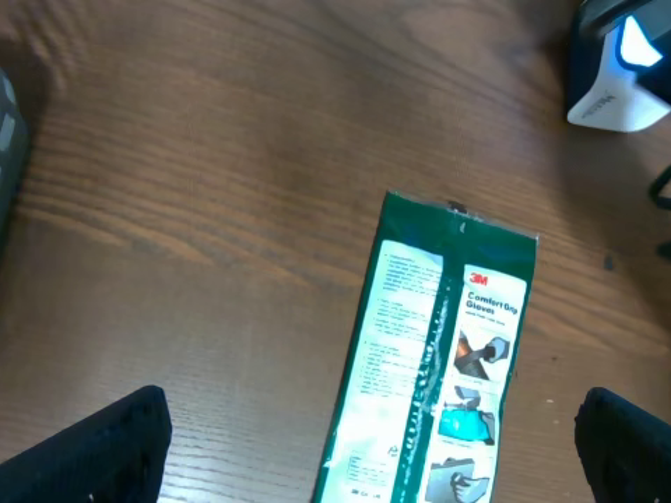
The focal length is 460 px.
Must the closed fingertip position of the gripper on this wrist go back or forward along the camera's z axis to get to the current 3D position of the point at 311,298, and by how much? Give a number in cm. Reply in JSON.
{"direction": "forward", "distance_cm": 25.6}

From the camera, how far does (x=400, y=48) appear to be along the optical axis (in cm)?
39.5

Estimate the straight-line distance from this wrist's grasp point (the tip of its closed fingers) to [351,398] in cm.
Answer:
25.2

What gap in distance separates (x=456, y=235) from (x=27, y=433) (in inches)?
13.19

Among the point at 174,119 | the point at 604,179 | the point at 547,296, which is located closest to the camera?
the point at 174,119

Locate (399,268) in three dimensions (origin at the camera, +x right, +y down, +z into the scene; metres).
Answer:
(0.051, 0.014, 0.356)

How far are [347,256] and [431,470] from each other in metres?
0.172

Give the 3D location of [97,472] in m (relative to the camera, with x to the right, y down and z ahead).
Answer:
(-0.038, 0.035, 0.075)

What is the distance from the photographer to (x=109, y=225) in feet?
1.108

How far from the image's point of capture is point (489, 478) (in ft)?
1.104

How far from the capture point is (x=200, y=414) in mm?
328

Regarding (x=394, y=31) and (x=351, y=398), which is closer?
(x=351, y=398)

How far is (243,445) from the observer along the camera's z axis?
329mm

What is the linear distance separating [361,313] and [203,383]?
12.5cm

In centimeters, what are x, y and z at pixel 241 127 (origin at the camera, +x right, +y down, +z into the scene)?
(-7.3, -9.7, 36.3)

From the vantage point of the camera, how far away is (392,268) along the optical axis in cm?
35.6

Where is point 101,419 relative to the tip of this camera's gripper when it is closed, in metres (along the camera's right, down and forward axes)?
(-0.046, -0.006, -0.016)

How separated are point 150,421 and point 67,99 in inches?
13.13

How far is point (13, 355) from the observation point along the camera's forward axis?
0.317 metres

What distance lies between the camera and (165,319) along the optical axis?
0.334 metres

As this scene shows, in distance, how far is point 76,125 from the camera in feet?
1.130

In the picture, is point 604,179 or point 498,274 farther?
point 604,179

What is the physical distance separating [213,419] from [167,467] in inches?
1.66

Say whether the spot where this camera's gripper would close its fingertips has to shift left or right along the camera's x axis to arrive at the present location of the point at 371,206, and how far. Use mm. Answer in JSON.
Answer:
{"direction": "right", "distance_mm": 23}

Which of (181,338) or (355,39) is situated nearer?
(181,338)

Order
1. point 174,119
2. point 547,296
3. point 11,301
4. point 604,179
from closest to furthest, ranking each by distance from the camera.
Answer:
point 11,301, point 174,119, point 547,296, point 604,179

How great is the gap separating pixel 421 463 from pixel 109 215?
290 millimetres
